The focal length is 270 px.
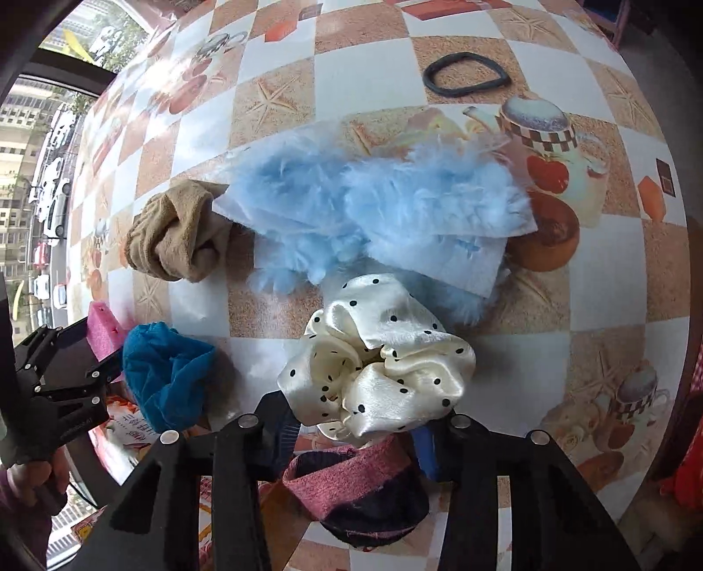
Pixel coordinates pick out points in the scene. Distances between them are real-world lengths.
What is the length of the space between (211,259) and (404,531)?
0.18m

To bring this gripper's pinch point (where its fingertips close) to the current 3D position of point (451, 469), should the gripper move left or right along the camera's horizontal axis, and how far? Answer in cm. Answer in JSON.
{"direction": "right", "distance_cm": 2.7}

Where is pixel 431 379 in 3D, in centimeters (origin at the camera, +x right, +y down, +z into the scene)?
(2.4, 2.5, 8.0)

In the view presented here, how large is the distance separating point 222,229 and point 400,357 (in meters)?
0.12

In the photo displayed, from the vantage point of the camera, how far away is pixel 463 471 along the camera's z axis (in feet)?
0.19

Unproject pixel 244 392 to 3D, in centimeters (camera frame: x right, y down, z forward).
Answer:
(-7.5, 6.2, 16.6)

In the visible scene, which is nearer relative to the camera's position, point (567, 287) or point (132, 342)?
point (567, 287)

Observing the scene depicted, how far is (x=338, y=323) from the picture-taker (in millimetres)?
95

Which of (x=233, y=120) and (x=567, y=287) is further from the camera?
(x=233, y=120)

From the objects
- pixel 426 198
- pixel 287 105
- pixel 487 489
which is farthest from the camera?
pixel 287 105

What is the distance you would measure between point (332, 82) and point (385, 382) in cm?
17.3

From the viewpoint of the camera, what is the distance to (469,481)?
2.10 inches

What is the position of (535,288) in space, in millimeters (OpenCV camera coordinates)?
(92, -6, 115)

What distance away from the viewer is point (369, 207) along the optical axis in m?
0.10

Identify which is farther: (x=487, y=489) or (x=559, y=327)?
(x=559, y=327)

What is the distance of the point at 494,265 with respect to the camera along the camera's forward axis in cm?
10.0

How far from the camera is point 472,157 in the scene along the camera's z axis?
3.44 inches

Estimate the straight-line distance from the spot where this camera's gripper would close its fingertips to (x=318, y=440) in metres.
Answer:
0.06

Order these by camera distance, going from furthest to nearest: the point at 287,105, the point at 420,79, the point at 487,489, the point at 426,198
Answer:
the point at 287,105
the point at 420,79
the point at 426,198
the point at 487,489

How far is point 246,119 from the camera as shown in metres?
0.15

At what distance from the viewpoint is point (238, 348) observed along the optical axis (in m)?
0.16

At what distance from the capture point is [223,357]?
16.8 cm

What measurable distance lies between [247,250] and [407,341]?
116 mm

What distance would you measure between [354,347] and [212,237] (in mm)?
99

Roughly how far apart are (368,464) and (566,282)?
135 millimetres

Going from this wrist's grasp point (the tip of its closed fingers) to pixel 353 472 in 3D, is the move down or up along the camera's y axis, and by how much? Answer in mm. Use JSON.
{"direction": "down", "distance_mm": 44}

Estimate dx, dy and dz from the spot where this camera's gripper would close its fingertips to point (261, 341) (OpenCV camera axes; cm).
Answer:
(-5.8, -1.1, 2.9)
